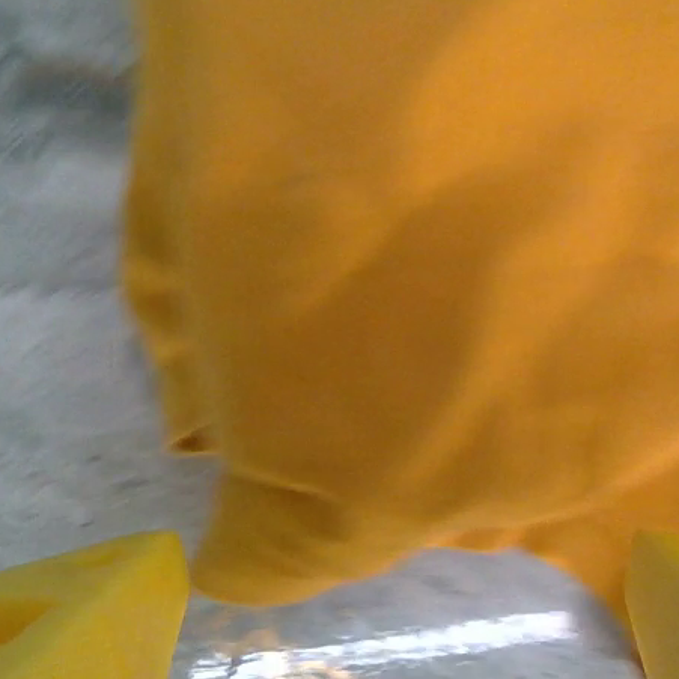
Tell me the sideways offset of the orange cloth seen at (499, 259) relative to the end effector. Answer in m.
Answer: right 0.020m
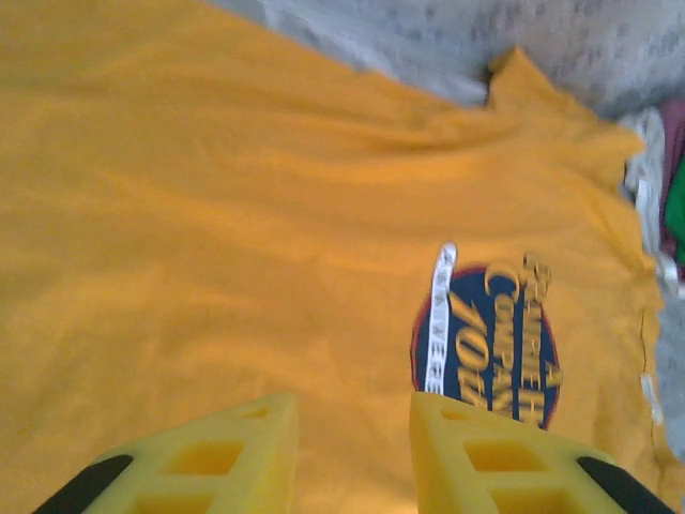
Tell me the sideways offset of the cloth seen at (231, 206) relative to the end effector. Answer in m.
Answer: left 0.076m
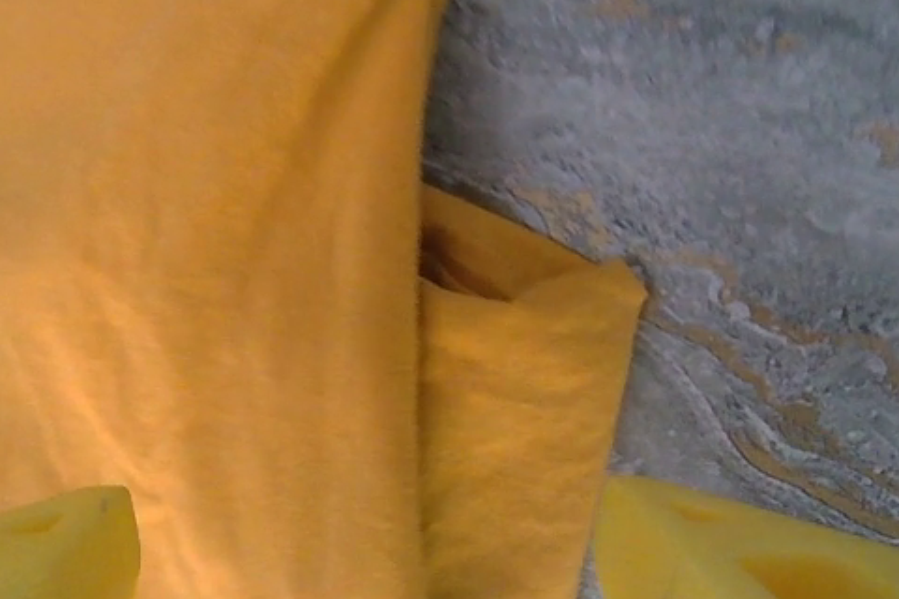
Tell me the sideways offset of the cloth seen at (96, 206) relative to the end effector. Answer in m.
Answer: left 0.055m
